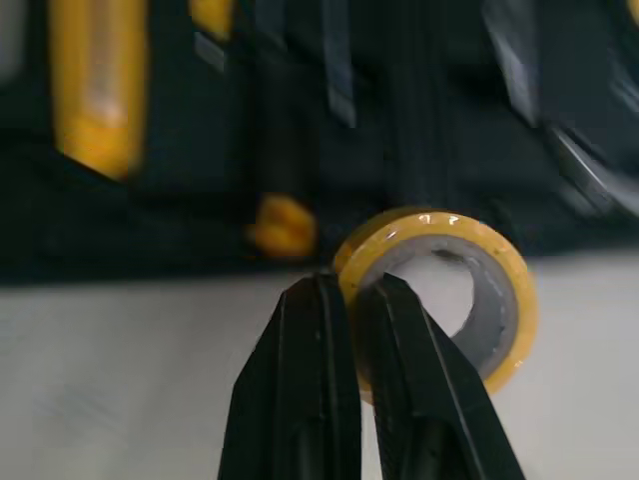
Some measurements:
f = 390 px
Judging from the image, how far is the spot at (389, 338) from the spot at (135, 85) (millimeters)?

Looks like 137 mm.

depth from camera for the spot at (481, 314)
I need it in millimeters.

I'd say 95 mm.

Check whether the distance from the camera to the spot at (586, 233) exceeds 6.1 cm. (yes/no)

Yes

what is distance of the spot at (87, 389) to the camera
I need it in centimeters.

Its depth is about 13.3 cm.

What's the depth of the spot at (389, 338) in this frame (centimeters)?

Somewhere near 7.0 cm.

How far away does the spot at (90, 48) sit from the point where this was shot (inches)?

Around 5.9 in.

